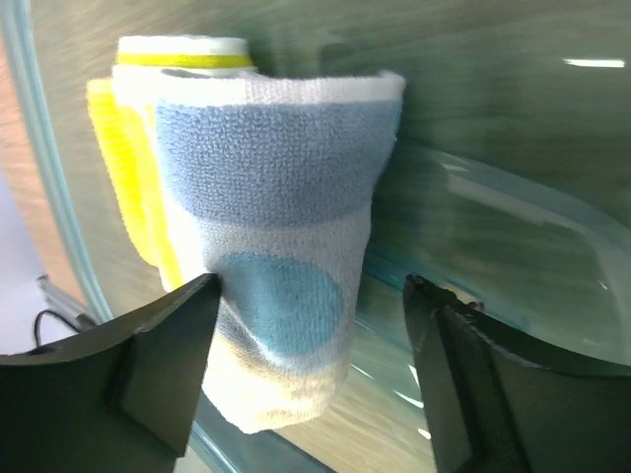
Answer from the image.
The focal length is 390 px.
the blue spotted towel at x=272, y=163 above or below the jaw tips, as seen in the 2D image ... above
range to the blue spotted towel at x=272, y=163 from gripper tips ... 5.9 cm
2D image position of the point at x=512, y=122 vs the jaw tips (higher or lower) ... higher
